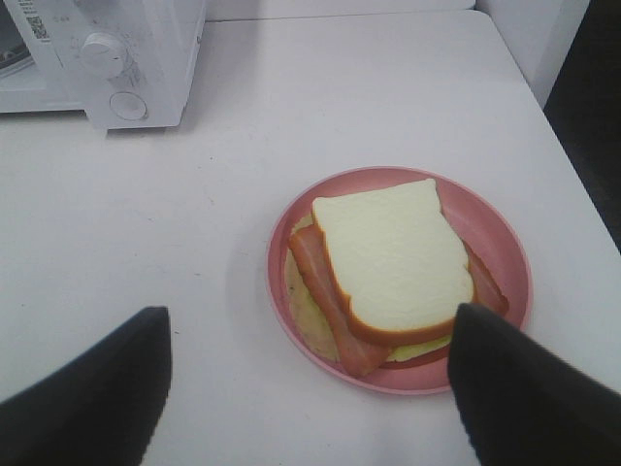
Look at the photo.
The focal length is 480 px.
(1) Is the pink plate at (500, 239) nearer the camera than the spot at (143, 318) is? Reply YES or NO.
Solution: NO
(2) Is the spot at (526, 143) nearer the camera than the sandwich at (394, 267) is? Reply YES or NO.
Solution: NO
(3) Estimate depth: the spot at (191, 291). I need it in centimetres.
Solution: 40.9 centimetres
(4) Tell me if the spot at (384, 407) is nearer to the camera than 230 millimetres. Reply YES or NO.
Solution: NO
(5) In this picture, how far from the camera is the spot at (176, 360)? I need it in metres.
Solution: 0.371 metres
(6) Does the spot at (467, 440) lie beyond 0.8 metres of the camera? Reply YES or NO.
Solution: NO
